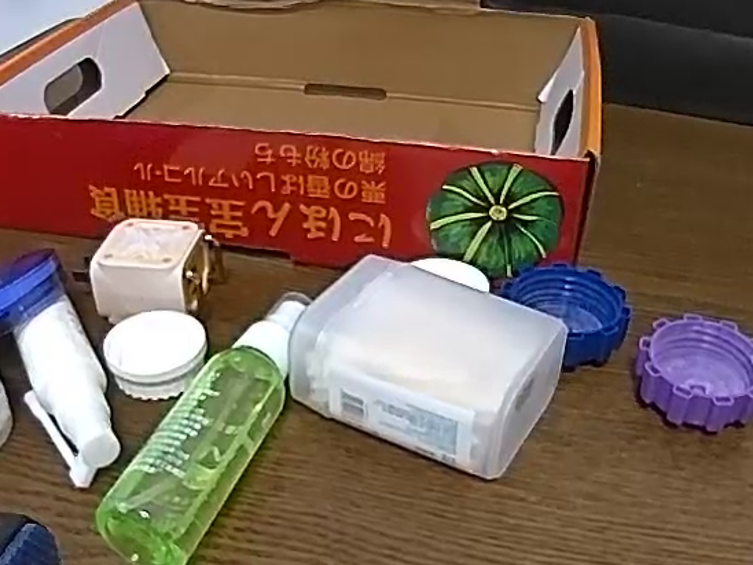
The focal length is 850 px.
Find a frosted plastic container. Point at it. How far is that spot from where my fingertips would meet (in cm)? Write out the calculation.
Where the fingertips would meet: pixel (421, 502), depth ~ 12.9 cm
Frosted plastic container: pixel (444, 370), depth ~ 27.5 cm
Forward = object depth - fingertip depth = 27.5 - 12.9 = 14.6 cm
Right of the fingertips ~ 0.9 cm
Down from the fingertips ~ -0.4 cm
Distance = sqrt(forward**2 + right**2 + down**2) = sqrt(14.6**2 + 0.9**2 + (-0.4)**2) = 14.6 cm
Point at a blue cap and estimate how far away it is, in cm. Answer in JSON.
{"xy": [10, 296], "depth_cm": 30.2}
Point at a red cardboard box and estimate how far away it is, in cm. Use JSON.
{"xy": [177, 96], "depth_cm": 56.8}
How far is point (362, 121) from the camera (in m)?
0.54
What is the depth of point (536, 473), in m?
0.28
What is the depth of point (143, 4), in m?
0.56
